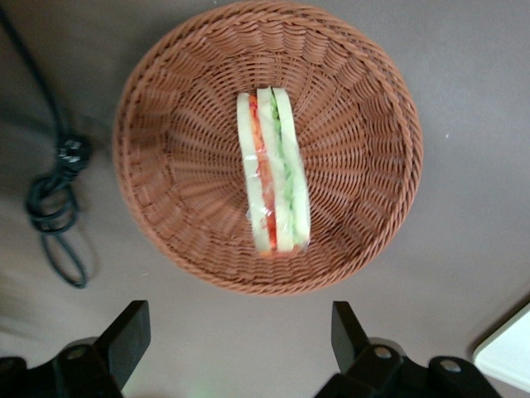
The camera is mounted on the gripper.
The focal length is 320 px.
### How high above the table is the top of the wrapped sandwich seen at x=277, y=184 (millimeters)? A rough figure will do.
126

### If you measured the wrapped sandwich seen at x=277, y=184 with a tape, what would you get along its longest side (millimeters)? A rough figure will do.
151

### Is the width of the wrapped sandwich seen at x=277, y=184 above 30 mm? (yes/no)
Yes.

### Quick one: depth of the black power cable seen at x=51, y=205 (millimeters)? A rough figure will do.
397

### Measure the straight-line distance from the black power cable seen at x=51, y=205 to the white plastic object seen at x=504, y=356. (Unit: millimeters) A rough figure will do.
651

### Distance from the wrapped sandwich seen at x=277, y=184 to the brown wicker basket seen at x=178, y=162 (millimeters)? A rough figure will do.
140

